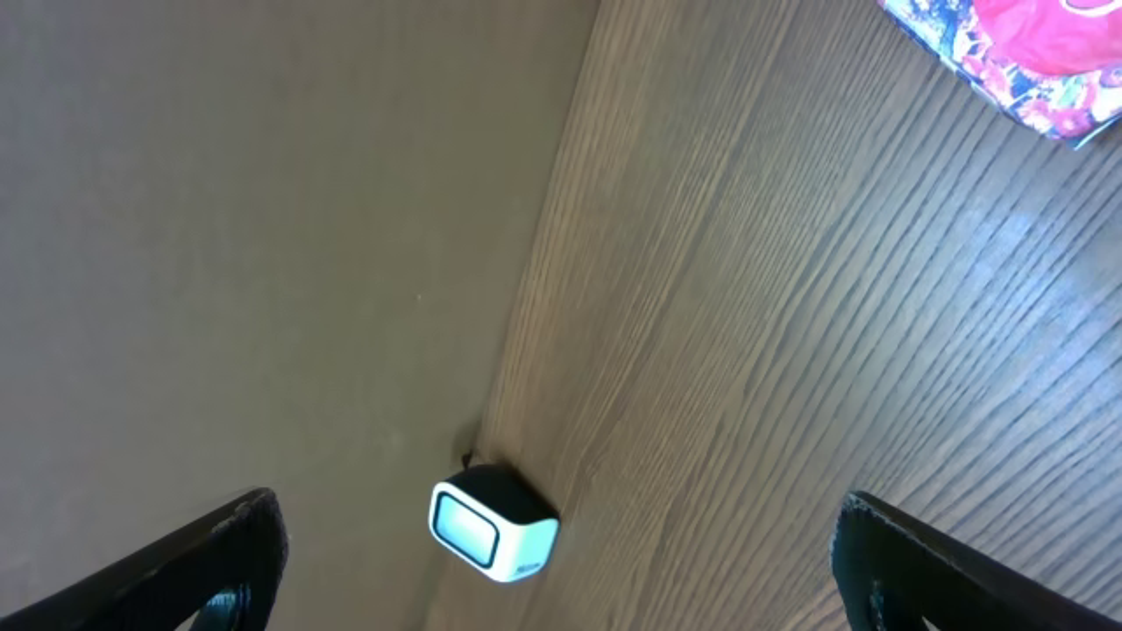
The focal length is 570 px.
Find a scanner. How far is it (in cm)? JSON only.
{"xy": [497, 523], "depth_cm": 58.3}
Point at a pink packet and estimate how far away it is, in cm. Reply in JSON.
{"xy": [1035, 53], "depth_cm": 23.4}
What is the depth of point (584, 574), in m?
0.593
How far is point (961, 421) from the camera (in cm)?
31.9
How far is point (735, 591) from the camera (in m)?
0.454
